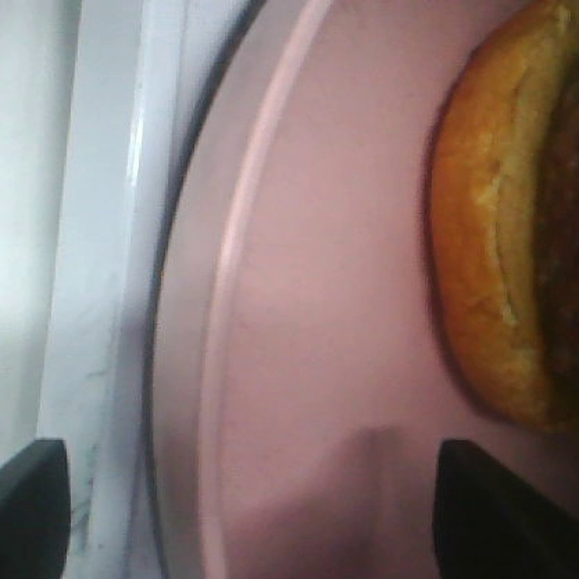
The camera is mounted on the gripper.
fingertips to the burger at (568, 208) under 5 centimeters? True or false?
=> false
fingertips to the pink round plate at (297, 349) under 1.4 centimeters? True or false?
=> false
